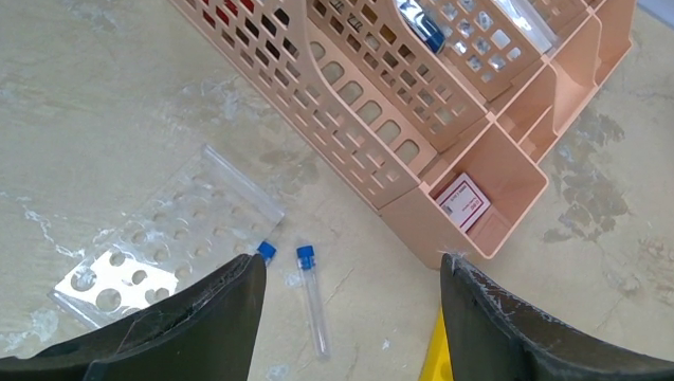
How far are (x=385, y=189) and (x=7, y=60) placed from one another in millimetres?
283

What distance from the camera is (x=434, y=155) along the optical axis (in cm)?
39.7

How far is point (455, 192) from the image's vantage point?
38.1 cm

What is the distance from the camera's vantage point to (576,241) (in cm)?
42.1

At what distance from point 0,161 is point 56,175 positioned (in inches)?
1.35

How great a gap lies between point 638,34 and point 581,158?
0.202 m

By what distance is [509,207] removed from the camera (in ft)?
1.146

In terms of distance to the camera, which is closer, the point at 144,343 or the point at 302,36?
the point at 144,343

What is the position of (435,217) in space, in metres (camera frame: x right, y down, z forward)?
(0.067, 0.018, 0.306)

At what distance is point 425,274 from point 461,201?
6.9 centimetres

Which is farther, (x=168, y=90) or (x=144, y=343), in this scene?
(x=168, y=90)

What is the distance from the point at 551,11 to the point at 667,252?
0.912ft

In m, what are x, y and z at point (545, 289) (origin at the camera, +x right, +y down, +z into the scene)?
(0.191, 0.091, 0.401)

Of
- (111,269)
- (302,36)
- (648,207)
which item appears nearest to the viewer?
(302,36)

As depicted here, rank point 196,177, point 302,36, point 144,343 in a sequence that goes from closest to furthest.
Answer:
point 144,343 → point 302,36 → point 196,177

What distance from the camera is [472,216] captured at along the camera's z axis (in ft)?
1.245

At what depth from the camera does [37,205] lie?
0.320m

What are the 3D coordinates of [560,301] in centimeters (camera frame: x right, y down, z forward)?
(20.6, 10.2, 40.2)

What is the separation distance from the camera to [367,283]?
0.362 metres

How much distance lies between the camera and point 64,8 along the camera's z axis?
355 mm

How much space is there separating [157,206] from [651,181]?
0.486m

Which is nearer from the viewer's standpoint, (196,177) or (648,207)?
(196,177)

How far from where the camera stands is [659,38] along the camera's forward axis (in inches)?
20.50
